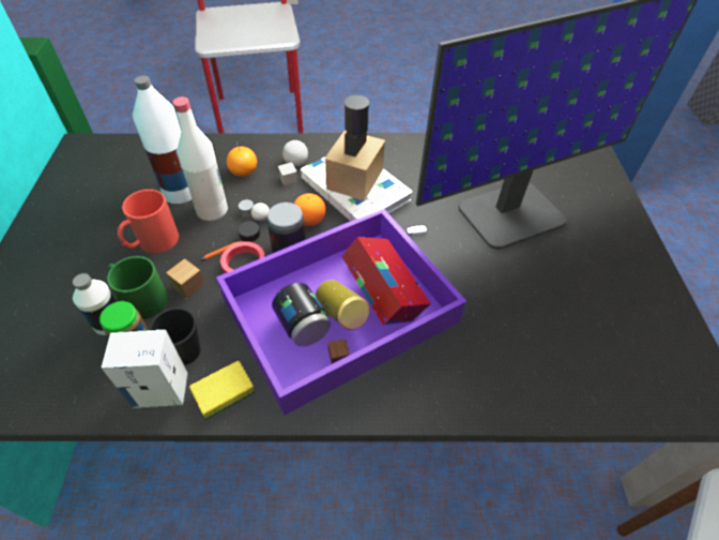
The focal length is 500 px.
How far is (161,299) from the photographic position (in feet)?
3.370

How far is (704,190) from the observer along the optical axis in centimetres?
226.2

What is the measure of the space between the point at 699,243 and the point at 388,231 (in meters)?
1.587

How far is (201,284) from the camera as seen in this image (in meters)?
1.081

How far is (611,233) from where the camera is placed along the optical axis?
1210 mm

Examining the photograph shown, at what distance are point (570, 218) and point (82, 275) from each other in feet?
3.569

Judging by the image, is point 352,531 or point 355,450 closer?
point 352,531

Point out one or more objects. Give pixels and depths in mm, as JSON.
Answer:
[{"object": "mug", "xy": [151, 227], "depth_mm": 1082}, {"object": "can", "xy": [342, 304], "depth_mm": 925}, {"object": "monitor", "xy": [538, 106], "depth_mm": 990}, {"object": "cube", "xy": [185, 278], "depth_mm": 1037}]

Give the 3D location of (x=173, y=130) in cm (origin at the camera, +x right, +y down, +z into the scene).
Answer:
(-41.6, -31.2, 111.2)

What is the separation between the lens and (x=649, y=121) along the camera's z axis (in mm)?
1916

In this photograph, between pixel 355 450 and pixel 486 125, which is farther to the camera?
pixel 355 450

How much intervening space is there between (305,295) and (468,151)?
42.7 cm

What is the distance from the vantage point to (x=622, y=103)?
1.097m

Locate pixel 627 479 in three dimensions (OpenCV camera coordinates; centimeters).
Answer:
(74.8, 58.5, 142.5)

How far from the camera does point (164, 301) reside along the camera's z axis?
1.041 metres

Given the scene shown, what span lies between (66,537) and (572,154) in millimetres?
1617

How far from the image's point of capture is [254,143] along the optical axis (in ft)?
4.622

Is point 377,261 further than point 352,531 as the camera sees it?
No
